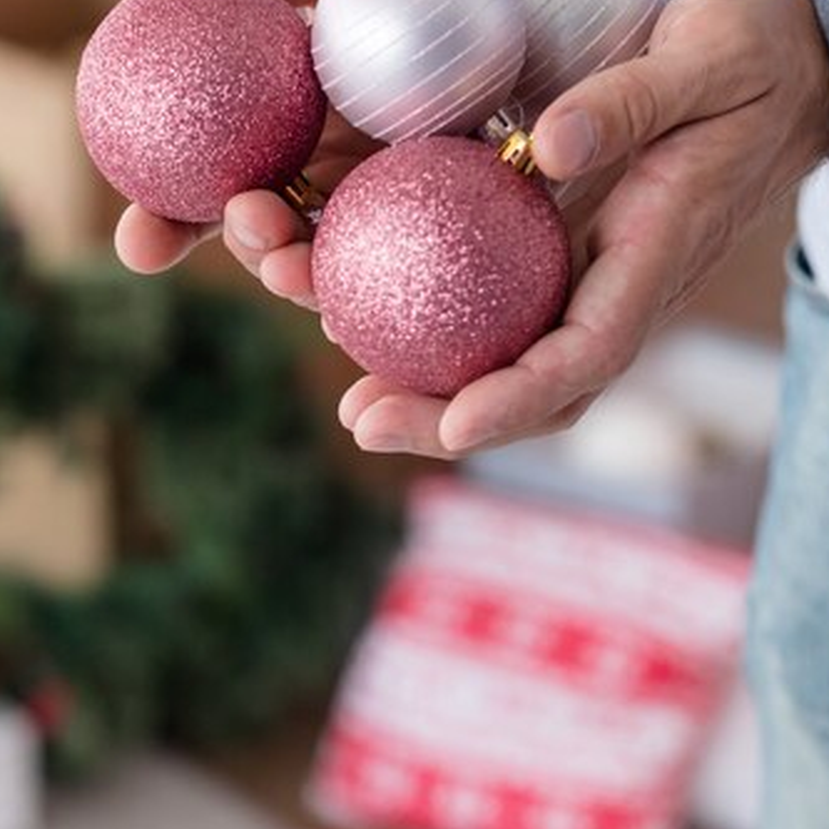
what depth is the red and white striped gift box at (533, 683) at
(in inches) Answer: 71 in
